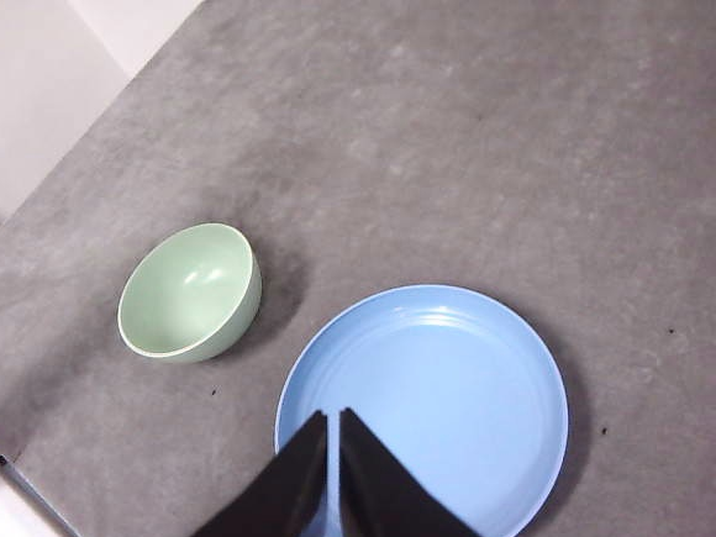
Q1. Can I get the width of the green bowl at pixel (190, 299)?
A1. 137 mm

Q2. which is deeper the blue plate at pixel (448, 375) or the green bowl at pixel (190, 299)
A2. The green bowl

